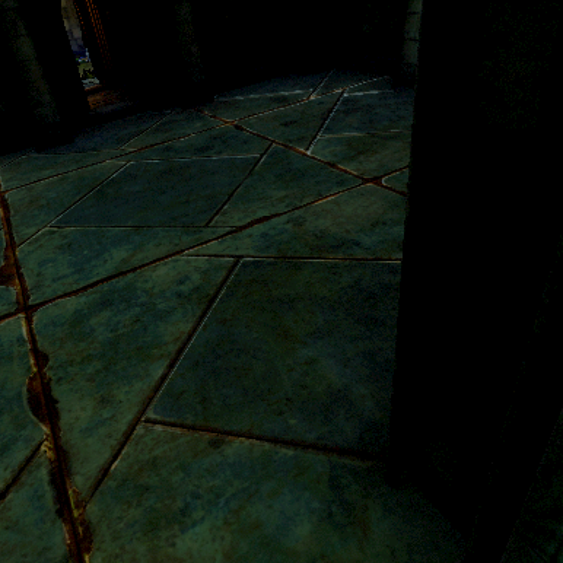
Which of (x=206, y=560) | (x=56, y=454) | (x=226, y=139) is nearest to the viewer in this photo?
(x=206, y=560)

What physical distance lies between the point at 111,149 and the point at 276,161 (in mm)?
3511

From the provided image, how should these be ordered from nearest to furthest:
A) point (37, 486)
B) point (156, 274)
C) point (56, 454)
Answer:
1. point (37, 486)
2. point (56, 454)
3. point (156, 274)

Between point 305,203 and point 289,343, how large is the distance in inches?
98.9

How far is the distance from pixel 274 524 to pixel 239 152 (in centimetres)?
614

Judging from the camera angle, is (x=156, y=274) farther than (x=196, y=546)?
Yes

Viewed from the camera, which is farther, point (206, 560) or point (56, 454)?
point (56, 454)

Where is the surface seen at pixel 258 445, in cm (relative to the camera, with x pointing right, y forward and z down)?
(-15, 287, 104)

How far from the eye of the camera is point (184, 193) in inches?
253

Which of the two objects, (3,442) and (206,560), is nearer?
(206,560)

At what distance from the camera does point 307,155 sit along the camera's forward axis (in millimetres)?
7086

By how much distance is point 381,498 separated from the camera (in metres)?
2.54

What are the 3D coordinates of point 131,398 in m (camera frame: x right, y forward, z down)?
(-1.11, 3.28, 0.87)

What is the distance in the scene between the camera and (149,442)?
2944 mm

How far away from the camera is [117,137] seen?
9.18m

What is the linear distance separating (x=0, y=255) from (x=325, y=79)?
8134 mm

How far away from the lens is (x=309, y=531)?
2403 mm

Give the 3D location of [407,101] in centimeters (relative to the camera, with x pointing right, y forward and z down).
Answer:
(213, 870, -311)

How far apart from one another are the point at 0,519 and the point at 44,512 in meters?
0.27

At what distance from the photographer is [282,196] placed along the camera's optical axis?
19.6 ft

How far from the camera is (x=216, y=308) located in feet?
13.5

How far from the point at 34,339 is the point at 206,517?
2.49 m

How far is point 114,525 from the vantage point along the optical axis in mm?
2473
